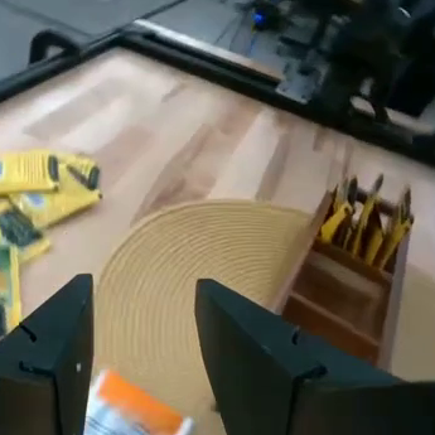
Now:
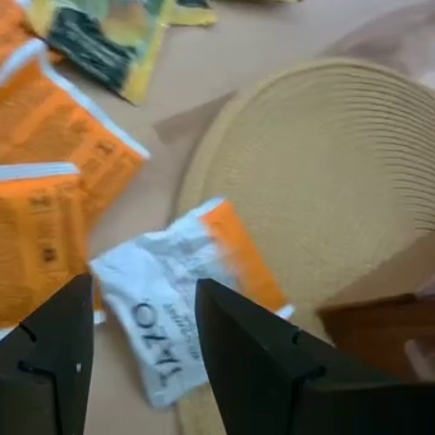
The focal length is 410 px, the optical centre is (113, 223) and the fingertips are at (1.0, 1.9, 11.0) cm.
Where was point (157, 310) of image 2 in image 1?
out of view
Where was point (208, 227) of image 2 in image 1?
[103, 397]
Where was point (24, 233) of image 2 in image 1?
out of view
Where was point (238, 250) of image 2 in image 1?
[131, 402]
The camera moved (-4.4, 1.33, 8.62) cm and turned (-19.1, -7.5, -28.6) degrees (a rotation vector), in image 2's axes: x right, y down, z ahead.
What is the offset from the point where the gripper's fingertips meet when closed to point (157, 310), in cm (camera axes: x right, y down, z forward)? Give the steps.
Same point in image 1: out of view, so can't triangulate
Depth ≈ 16.0 cm
Right of the camera = (x - centre x) · depth / focal length = (157 - 113) · 16.0 / 410 = 1.7 cm
Down from the camera = (y - centre y) · depth / focal length = (310 - 223) · 16.0 / 410 = 3.4 cm
Offset = (right, down, depth) - fingertips = (1.7, 3.4, 16.0) - (1.0, 1.9, 11.0) = (0.7, 1.5, 5.0) cm
If I closed now, would that point be between the fingertips? no
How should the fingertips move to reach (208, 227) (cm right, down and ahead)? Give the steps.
Same point in image 1: (103, 397)
Lens distortion: small
Corrected for the turn = (103, 397) rotated by (19.1, 7.5, 28.6) degrees = (110, 245)
Parallax in x = 110 - 208 = -98 px
Pixels from centre = 110 - 113 = -3 px
Depth = (focal length · move right - pixels from centre · move ahead) / parallax = (410 · (-4.4) - (-3) · 8.62) / (-98) = (-1804 - (-25.86)) / (-98) = -1778.14 / (-98) = 18.1 cm
Right of the camera = (x - centre x) · depth / focal length = (208 - 113) · 18.1 / 410 = 4.2 cm
Down from the camera = (y - centre y) · depth / focal length = (227 - 223) · 18.1 / 410 = 0.2 cm
Offset = (right, down, depth) - fingertips = (4.2, 0.2, 18.1) - (1.0, 1.9, 11.0) = (3.2, -1.7, 7.1) cm
If I closed now, would that point be between the fingertips? no
